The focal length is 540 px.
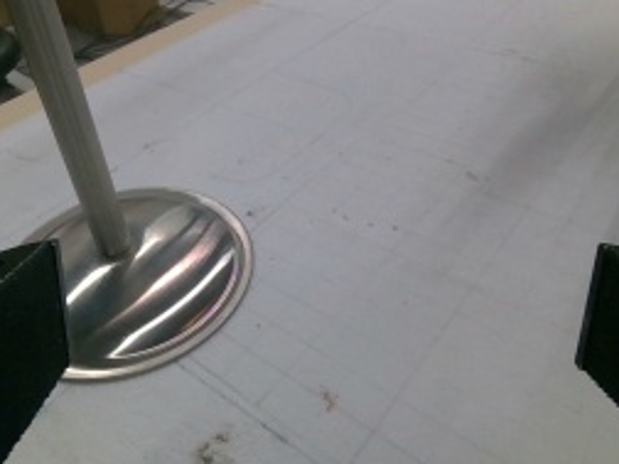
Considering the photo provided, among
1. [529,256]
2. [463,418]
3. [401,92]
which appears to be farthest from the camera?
[401,92]

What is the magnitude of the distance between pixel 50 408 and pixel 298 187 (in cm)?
19.7

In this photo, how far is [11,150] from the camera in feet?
1.325

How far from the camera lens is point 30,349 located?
7.6 cm

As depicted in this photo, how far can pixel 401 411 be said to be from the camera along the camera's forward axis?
0.774 feet

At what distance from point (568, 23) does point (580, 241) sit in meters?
0.327

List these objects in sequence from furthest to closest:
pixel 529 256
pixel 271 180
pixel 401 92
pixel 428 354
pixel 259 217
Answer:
pixel 401 92 > pixel 271 180 > pixel 259 217 > pixel 529 256 > pixel 428 354

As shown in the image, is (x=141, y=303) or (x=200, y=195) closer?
(x=141, y=303)

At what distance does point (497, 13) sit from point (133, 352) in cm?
50.6

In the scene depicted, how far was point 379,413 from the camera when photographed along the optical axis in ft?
0.772

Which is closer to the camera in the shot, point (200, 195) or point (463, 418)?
point (463, 418)

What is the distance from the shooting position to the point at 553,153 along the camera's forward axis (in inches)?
14.75

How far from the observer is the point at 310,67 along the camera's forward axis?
0.488 metres

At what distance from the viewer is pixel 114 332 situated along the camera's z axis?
262 mm

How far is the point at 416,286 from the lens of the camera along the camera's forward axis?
0.289m

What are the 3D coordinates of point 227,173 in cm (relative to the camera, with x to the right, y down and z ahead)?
(-5.8, -4.1, 37.1)

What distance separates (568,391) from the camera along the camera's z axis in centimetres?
24.1

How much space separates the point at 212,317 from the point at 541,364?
0.159 meters

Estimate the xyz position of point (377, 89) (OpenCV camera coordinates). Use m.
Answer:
(0.056, -0.119, 0.451)

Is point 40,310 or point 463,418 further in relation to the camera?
point 463,418

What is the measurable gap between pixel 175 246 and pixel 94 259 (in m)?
0.046

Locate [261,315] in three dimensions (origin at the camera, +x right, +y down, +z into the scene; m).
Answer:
(-0.025, 0.044, 0.277)
